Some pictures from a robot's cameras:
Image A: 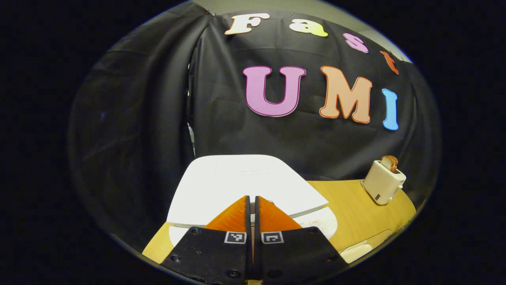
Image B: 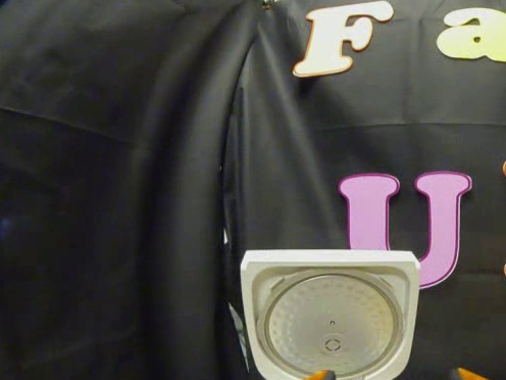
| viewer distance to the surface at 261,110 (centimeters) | 88.5 |
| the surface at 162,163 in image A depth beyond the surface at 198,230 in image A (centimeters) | 42.5 |
